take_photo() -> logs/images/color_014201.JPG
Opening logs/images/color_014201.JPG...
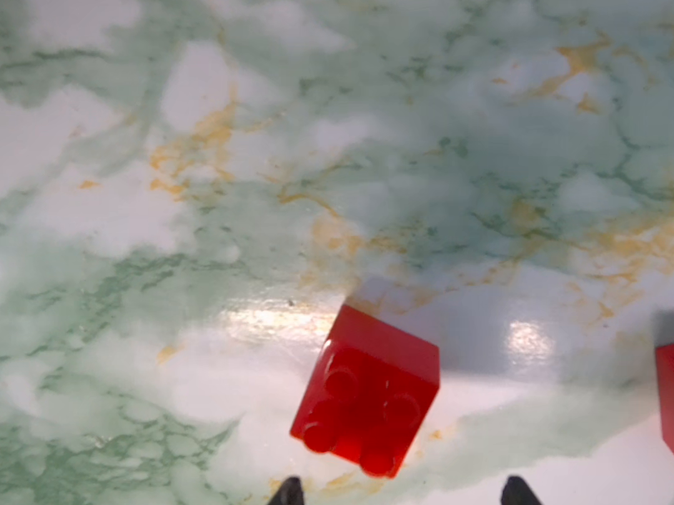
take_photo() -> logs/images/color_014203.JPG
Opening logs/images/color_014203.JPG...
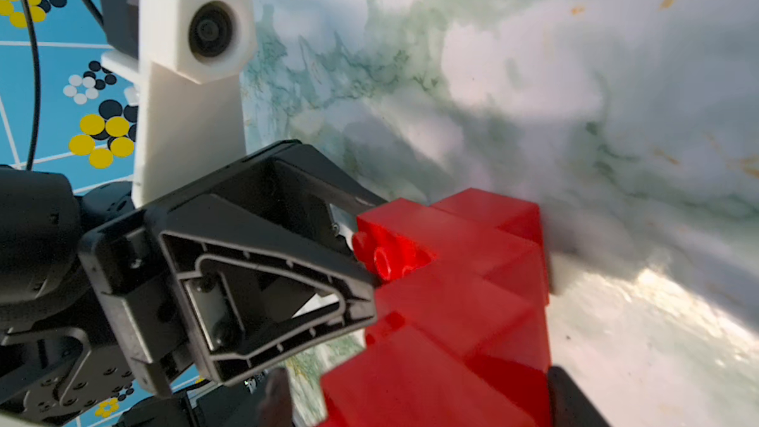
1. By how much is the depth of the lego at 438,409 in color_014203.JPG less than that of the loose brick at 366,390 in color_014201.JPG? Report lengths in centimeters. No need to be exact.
3 centimetres
